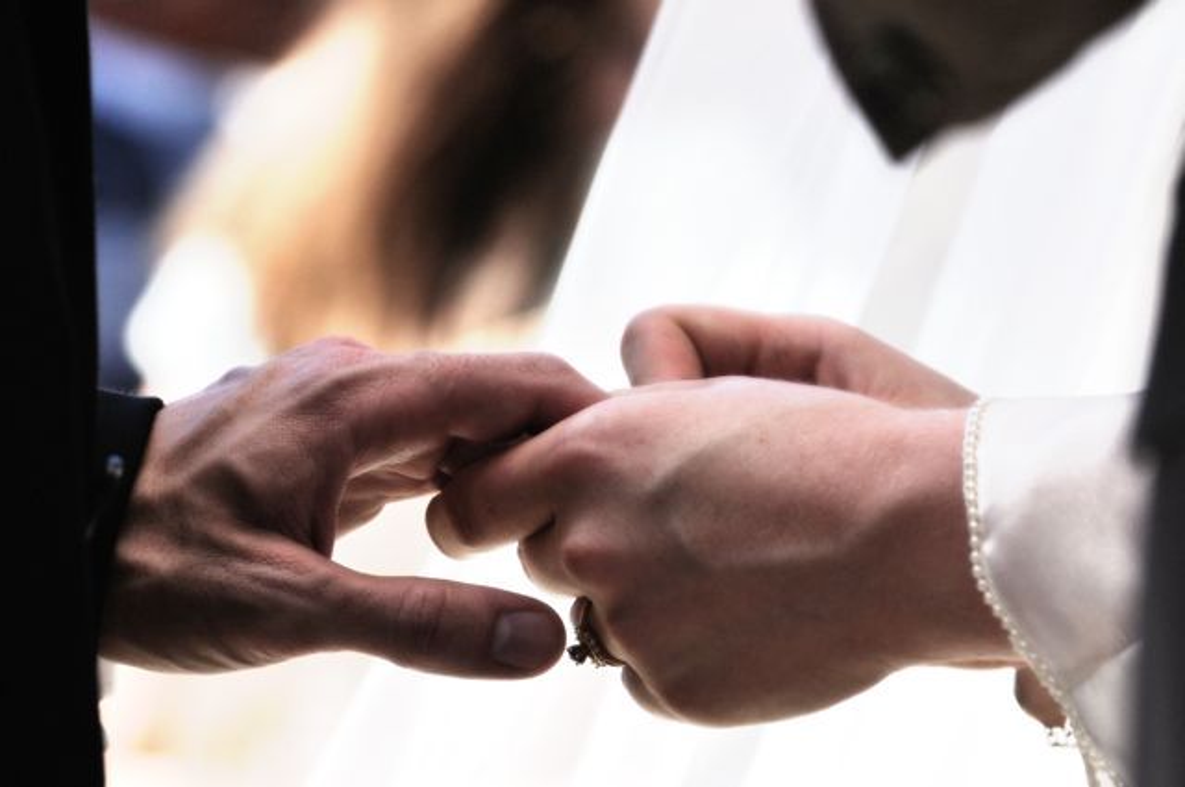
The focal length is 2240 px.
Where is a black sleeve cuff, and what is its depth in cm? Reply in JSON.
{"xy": [115, 474], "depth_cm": 58.5}
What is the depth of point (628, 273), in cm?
82.2
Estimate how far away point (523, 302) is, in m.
0.839
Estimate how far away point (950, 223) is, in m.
0.827
